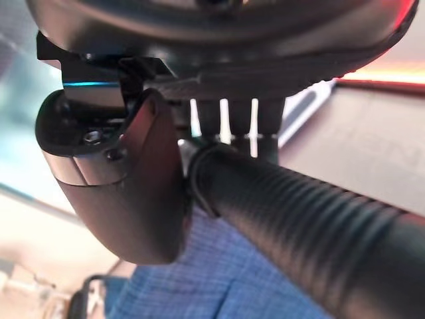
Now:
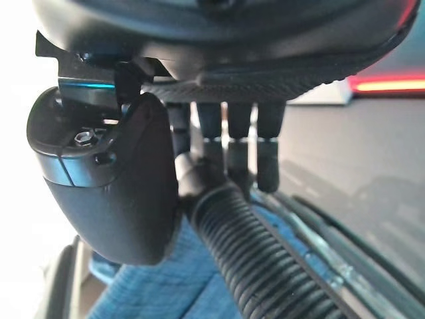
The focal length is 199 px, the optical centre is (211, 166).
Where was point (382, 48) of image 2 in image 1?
on the gripper
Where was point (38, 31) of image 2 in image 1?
on the gripper
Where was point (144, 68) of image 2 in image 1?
on the gripper
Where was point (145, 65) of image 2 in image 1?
on the gripper
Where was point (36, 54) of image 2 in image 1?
on the gripper
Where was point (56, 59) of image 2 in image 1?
on the gripper
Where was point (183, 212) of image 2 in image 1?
on the gripper
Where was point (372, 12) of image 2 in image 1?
on the gripper
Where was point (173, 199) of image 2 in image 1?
on the gripper
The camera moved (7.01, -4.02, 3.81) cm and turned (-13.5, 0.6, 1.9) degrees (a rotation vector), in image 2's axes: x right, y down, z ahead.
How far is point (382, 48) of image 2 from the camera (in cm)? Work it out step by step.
Same point in image 1: it moves with the camera, so can't triangulate
Depth by eye ≈ 5.5 cm
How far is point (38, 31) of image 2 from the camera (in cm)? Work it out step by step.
Same point in image 1: it moves with the camera, so can't triangulate
Depth by eye ≈ 5.4 cm
